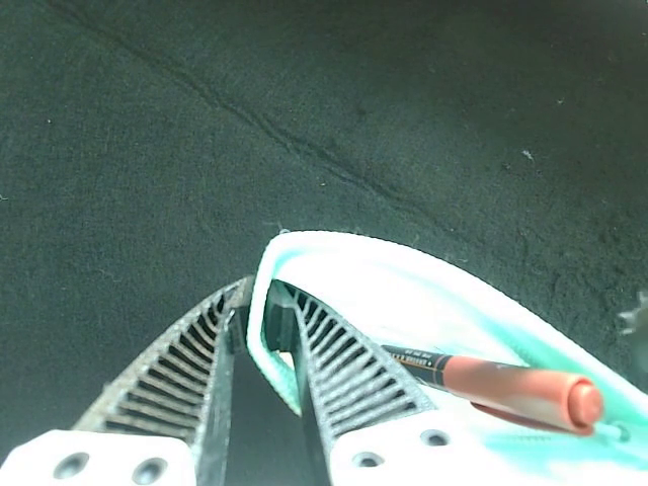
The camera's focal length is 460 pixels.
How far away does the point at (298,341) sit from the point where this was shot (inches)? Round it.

Roughly 4 in.

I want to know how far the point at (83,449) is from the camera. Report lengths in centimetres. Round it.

Roughly 7 cm.

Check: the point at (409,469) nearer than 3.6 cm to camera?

Nope.

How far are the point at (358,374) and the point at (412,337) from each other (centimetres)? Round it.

Roughly 8 cm.

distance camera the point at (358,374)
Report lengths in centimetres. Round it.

Roughly 9 cm.

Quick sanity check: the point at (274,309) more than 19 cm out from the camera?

Nope.

